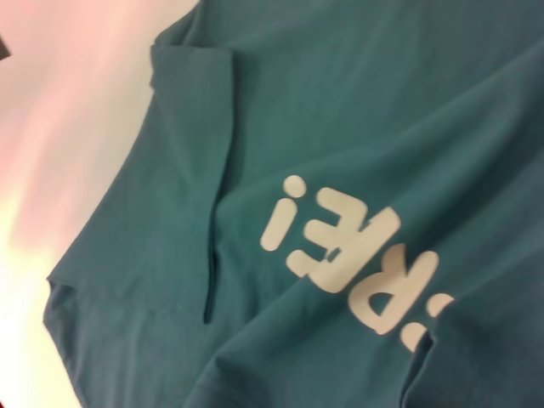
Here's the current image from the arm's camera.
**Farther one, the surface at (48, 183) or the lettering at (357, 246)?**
The surface at (48, 183)

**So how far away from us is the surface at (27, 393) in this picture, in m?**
0.444 meters

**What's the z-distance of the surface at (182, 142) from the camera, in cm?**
36.3 centimeters

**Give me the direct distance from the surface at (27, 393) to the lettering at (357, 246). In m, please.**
0.344 meters

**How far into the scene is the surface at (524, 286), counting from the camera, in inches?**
8.4 inches

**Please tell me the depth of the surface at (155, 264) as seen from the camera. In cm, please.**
35.4 centimeters

